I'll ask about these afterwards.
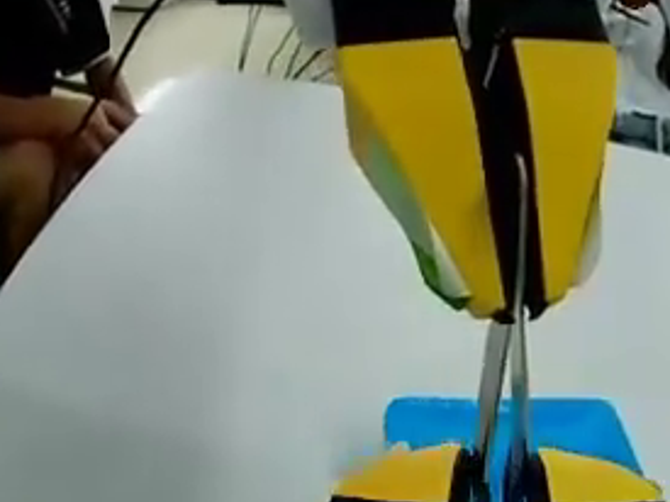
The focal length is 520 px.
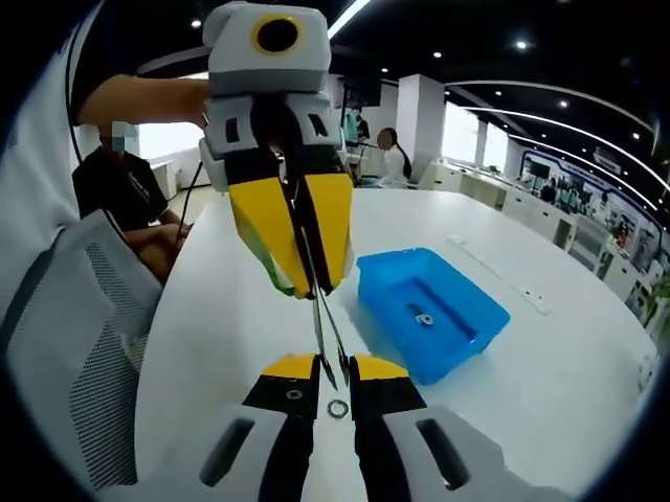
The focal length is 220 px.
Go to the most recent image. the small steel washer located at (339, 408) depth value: 6.1 in.
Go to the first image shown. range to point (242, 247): 15.7 in.
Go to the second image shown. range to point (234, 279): 11.7 in.
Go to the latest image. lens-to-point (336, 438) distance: 5.1 in.
